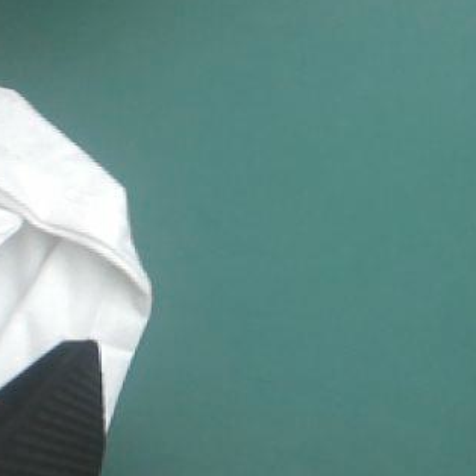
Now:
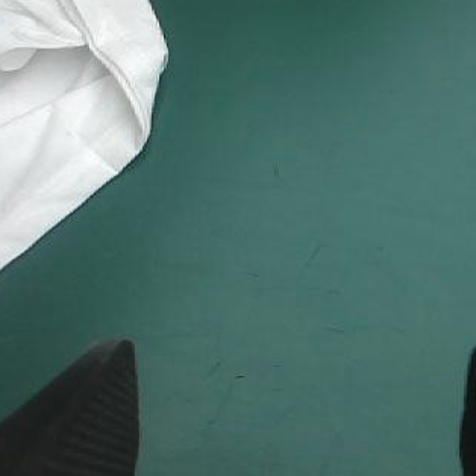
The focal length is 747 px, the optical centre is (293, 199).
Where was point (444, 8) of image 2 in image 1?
[133, 68]
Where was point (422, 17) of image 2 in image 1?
[106, 84]
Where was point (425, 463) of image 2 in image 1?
out of view
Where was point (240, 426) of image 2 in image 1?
out of view
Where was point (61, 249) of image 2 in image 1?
out of view
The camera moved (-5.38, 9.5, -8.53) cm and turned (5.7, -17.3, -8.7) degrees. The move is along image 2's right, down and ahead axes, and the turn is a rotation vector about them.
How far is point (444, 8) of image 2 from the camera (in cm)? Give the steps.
Match in image 1: (133, 68)
Lens distortion: small
With the camera's turn undone = (133, 68) rotated by (-5.7, 17.3, 8.7) degrees = (376, 140)
Disparity in y = 140 − 8 = 132 px
Pixels from centre = 140 − 199 = -59 px
Depth = (focal length × move down − pixels from centre × move ahead) / disparity = (747 × 9.5 − (-59) × (-8.53)) / 132 = (7096.5 − 503.27) / 132 = 6593.23 / 132 = 49.9 cm
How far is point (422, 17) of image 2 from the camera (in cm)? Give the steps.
Match in image 1: (106, 84)
Lens distortion: small
With the camera's turn undone = (106, 84) rotated by (-5.7, 17.3, 8.7) degrees = (349, 152)
Disparity in y = 152 − 17 = 135 px
Pixels from centre = 152 − 199 = -47 px
Depth = (focal length × move down − pixels from centre × move ahead) / disparity = (747 × 9.5 − (-47) × (-8.53)) / 135 = (7096.5 − 400.91) / 135 = 6695.59 / 135 = 49.6 cm
